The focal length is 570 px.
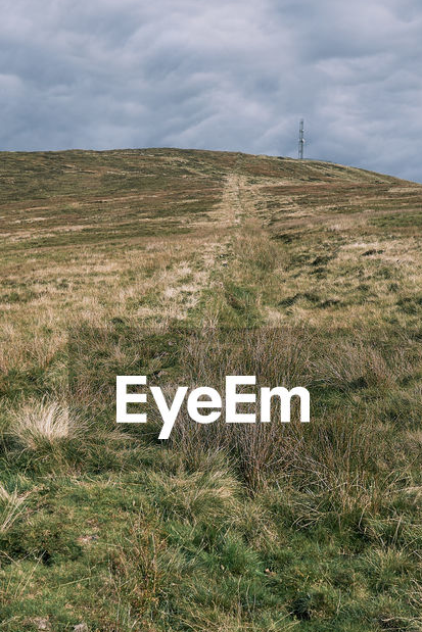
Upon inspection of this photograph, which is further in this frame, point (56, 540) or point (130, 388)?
point (130, 388)

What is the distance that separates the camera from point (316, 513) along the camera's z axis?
19.4 feet

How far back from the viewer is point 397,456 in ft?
23.7

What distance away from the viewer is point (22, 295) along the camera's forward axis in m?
22.7

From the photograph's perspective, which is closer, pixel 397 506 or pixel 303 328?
pixel 397 506

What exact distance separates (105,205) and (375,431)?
243ft

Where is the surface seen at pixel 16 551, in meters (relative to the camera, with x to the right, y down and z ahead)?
(-1.78, 2.16, 4.88)

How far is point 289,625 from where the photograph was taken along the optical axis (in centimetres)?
423

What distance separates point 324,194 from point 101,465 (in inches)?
3099

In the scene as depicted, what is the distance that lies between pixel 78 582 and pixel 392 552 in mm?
2935

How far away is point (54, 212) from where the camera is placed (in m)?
73.9

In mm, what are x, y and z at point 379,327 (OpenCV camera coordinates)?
(4219, 359, 14450)

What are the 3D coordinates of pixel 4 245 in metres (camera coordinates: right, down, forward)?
(-16.90, -5.48, 47.31)

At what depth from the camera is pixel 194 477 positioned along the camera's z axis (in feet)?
21.3

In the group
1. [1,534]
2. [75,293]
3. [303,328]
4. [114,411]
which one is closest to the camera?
[1,534]

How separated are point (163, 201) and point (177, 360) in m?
70.1

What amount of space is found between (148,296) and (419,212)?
37.0 metres

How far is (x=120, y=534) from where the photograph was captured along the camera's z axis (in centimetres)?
524

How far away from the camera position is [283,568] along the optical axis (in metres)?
5.12

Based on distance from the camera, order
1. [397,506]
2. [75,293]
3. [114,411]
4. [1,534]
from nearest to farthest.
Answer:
1. [1,534]
2. [397,506]
3. [114,411]
4. [75,293]

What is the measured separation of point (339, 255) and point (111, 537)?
77.3 ft

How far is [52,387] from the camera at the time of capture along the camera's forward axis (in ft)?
33.0
